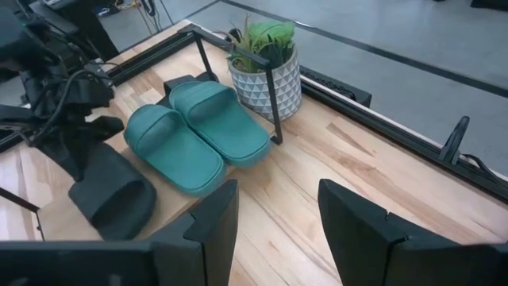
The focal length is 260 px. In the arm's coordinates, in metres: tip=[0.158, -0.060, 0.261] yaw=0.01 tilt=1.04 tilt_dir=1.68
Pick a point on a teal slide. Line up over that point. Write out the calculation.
Teal slide: at (205, 100)
Where the gripper would land: below the picture
Gap right in the picture ≈ -0.130 m
Gap up in the picture ≈ 0.284 m
Picture right, in the arm's axes = (cos(yaw), sin(yaw)) = (cos(0.01), sin(0.01)) = (1.000, 0.010)
Picture up, in the arm's axes = (-sin(yaw), cos(yaw)) = (-0.010, 1.000)
Move = gap right × picture right + gap up × picture up = -0.130 × (1.000, 0.010) + 0.284 × (-0.010, 1.000) = (-0.133, 0.283) m
Target = tip + move = (0.158, -0.060) + (-0.133, 0.283) = (0.025, 0.223) m
Length of the move = √((-0.133)² + 0.283²) = 0.313 m
Already lined up (within 0.02 m)? 0.313 ≥ 0.02, so no
